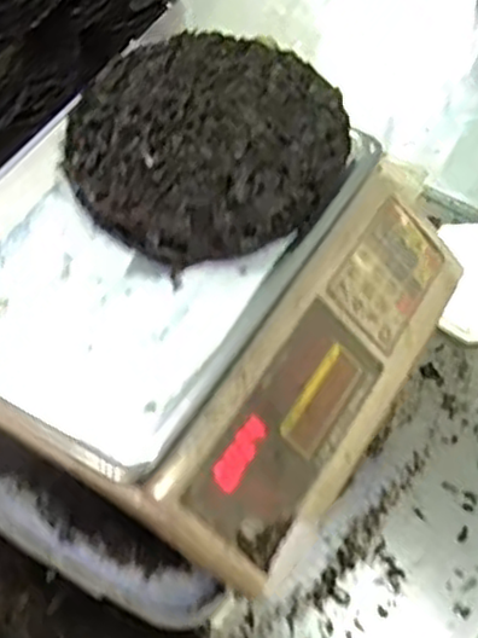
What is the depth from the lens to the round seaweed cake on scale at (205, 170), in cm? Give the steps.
Edge pixels: (63, 151), (351, 151)
Physical size across the view ≈ 21.0 cm
Size in the image = 351 - 63 = 288 px
Focal length ≈ 840 px
Distance from the camera = focal length * physical size / size in the image = 840 * 21.0 / 288 = 61.2 cm
